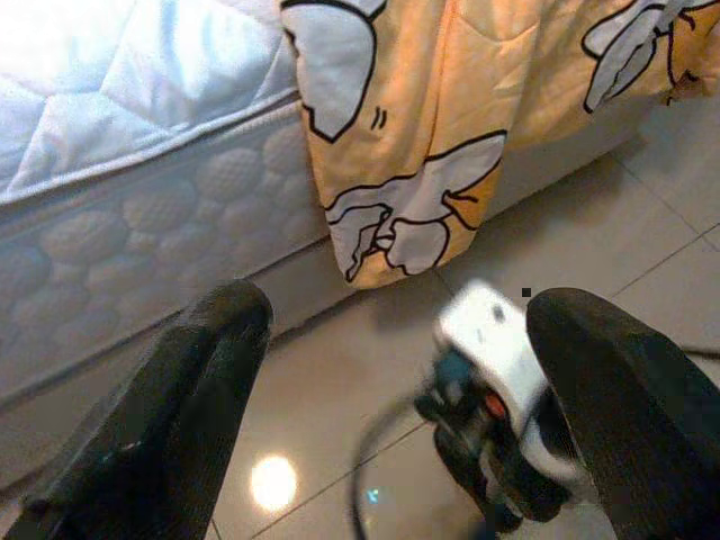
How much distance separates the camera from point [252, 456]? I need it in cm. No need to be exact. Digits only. 75
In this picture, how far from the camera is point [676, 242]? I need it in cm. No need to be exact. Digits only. 94
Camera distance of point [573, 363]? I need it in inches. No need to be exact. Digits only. 3
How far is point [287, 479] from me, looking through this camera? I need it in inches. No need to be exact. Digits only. 29
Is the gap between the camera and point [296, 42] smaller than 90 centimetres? Yes.
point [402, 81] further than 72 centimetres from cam No.
